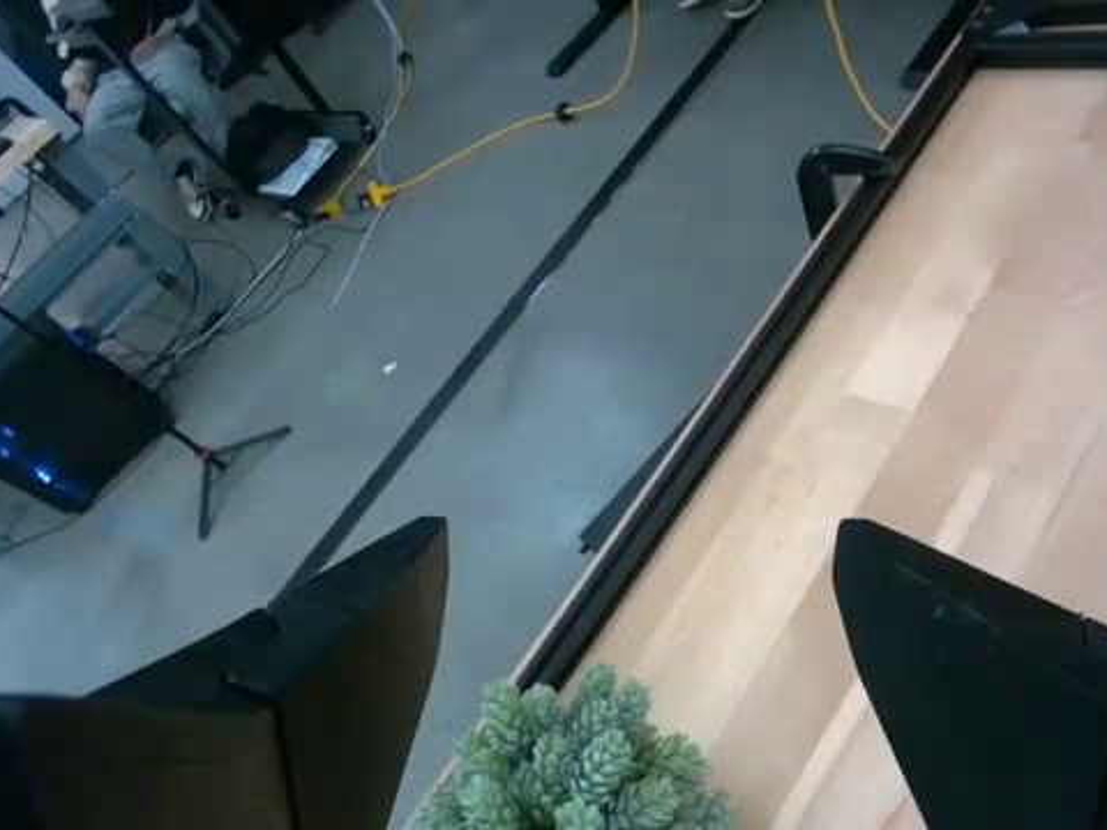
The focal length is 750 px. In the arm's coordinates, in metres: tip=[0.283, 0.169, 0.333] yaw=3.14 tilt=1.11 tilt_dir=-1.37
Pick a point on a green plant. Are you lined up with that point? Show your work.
Green plant: at (568, 764)
Going straight down, the gripper lands: below the picture
Gap right in the picture ≈ -0.094 m
Gap up in the picture ≈ 0.040 m
Picture right, in the arm's axes = (cos(yaw), sin(yaw)) = (cos(3.14), sin(3.14)) = (-1.000, 0.002)
Picture up, in the arm's axes = (-sin(yaw), cos(yaw)) = (-0.002, -1.000)
Move = gap right × picture right + gap up × picture up = -0.094 × (-1.000, 0.002) + 0.040 × (-0.002, -1.000) = (0.094, -0.040) m
New position = tip + move = (0.283, 0.169) + (0.094, -0.040) = (0.377, 0.129) m
Length of the move = √(0.094² + (-0.040)²) = 0.102 m
Lined up (within 0.02 m)? 0.102 ≥ 0.02, so no
